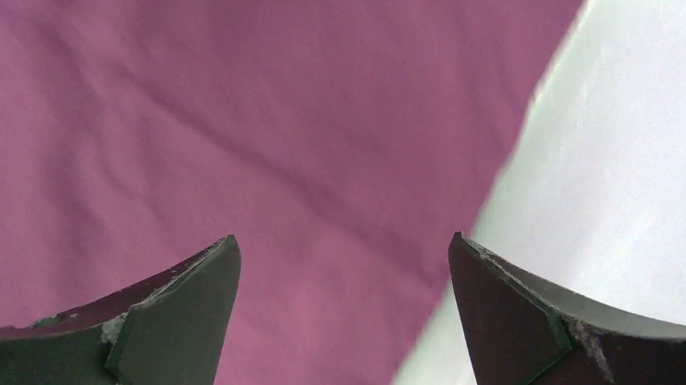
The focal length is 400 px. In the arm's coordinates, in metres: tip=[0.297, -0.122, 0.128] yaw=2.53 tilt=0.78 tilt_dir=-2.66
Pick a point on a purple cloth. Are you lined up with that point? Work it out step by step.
Purple cloth: at (282, 110)
Where the gripper would land, going straight down: (267, 189)
Error right in the image ≈ 0.012 m
Error up in the image ≈ 0.049 m
Image right, in the arm's axes = (cos(yaw), sin(yaw)) = (cos(2.53), sin(2.53)) = (-0.819, 0.574)
Image up, in the arm's axes = (-sin(yaw), cos(yaw)) = (-0.574, -0.819)
Move = error right · image right + error up · image up = 0.012 · (-0.819, 0.574) + 0.049 · (-0.574, -0.819) = (-0.038, -0.033) m
New position = tip + move = (0.297, -0.122) + (-0.038, -0.033) = (0.259, -0.155) m
Distance to move = √((-0.038)² + (-0.033)²) = 0.050 m
Lined up (within 0.02 m)? 0.050 ≥ 0.02, so no
